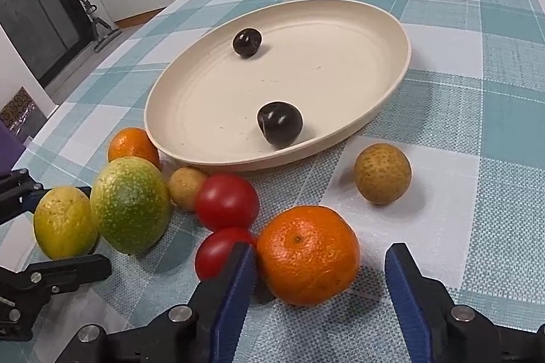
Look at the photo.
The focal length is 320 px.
Would shoving the small brown fruit at (382, 168) rightward bring it closer to the middle of the picture?
Answer: No.
Cutting a strip off one side of this photo to lose the dark plum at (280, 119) but keep the small brown fruit at (382, 168), which side should I cut, left or right?
Answer: Left.
